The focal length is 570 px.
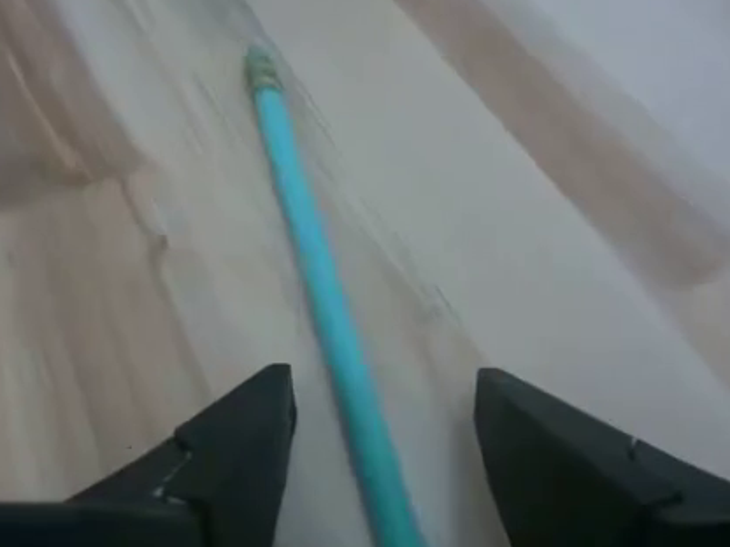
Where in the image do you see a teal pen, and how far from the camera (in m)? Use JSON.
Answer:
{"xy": [327, 305], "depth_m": 0.112}

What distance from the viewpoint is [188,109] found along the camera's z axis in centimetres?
13.7

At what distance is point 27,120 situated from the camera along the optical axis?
13.1 cm

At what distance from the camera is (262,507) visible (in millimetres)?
81

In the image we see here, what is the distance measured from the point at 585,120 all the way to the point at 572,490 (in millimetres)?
102

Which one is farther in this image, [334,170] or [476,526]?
[334,170]

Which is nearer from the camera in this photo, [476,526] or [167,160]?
[476,526]

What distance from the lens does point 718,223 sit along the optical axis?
13.2 centimetres

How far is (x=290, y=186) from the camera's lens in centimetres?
12.5

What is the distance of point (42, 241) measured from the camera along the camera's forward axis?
0.116m

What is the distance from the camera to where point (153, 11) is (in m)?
0.153

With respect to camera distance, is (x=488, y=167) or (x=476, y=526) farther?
(x=488, y=167)

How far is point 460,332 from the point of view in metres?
0.113

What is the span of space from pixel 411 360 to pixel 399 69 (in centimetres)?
8.0

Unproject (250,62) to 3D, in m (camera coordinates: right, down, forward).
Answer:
(-0.029, -0.054, 0.144)

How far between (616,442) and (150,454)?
0.060 m

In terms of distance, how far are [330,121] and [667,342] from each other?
0.288ft

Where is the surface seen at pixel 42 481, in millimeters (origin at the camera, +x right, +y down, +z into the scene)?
(-56, 36, 94)
